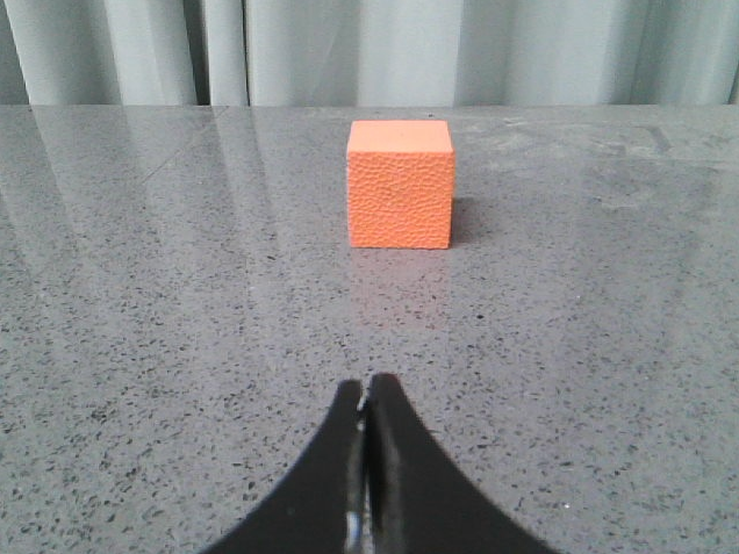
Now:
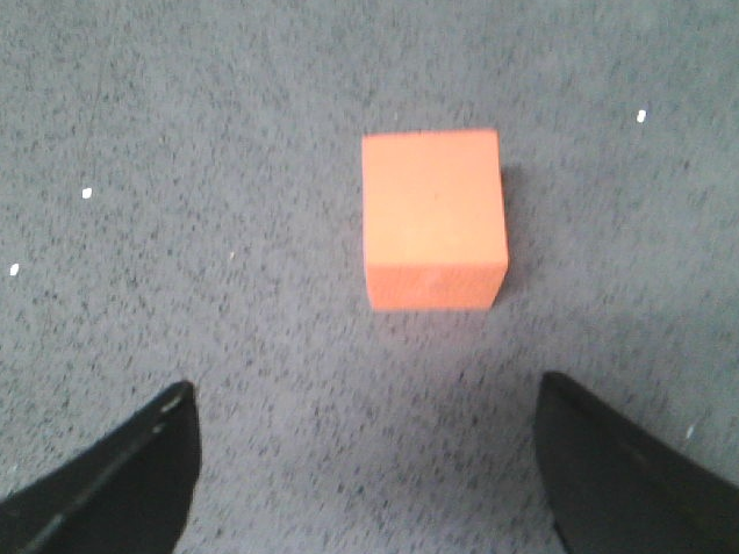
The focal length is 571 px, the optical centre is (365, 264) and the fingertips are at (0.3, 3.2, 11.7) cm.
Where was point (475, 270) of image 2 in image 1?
[430, 159]
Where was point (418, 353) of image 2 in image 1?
[387, 266]
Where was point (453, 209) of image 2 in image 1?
[414, 138]
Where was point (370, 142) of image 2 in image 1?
[357, 122]
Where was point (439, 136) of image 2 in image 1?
[406, 121]
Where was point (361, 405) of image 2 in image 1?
[333, 288]
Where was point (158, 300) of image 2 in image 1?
[171, 239]
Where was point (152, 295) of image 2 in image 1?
[168, 237]
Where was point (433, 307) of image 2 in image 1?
[401, 245]
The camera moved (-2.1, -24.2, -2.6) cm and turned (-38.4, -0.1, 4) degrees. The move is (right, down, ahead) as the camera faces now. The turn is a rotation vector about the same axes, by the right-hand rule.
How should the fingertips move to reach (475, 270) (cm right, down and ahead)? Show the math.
Match in image 1: (430, 159)
Lens distortion: small
Corrected for the turn = (430, 159) rotated by (38.4, 0.1, -4) degrees = (434, -397)
Disparity in y = -397 - 270 = -667 px
Pixels from centre = -397 - 264 = -661 px
Depth = (focal length * move down - pixels from centre * move ahead) / disparity = (571 * (-24.2) - (-661) * (-2.6)) / (-667) = (-13818.2 - 1718.6) / (-667) = -15536.8 / (-667) = 23.3 cm
Right of the camera = (x - centre x) * depth / focal length = (475 - 365) * 23.3 / 571 = 4.5 cm
Down from the camera = (y - centre y) * depth / focal length = (270 - 264) * 23.3 / 571 = 0.2 cm
From the fingertips = (right, down, depth) - fingertips = (4.5, 0.2, 23.3) - (0.3, 3.2, 11.7) = (4.2, -3.0, 11.6) cm
Would the fingertips close on that exact spot? no
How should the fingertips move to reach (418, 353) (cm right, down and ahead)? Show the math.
Match in image 1: (387, 266)
Lens distortion: small
Corrected for the turn = (387, 266) rotated by (38.4, 0.1, -4) degrees = (378, -187)
Disparity in y = -187 - 353 = -540 px
Pixels from centre = -187 - 264 = -451 px
Depth = (focal length * move down - pixels from centre * move ahead) / disparity = (571 * (-24.2) - (-451) * (-2.6)) / (-540) = (-13818.2 - 1172.6) / (-540) = -14990.8 / (-540) = 27.8 cm
Right of the camera = (x - centre x) * depth / focal length = (418 - 365) * 27.8 / 571 = 2.6 cm
Down from the camera = (y - centre y) * depth / focal length = (353 - 264) * 27.8 / 571 = 4.3 cm
From the fingertips = (right, down, depth) - fingertips = (2.6, 4.3, 27.8) - (0.3, 3.2, 11.7) = (2.3, 1.1, 16.1) cm
Would the fingertips close on that exact spot? no
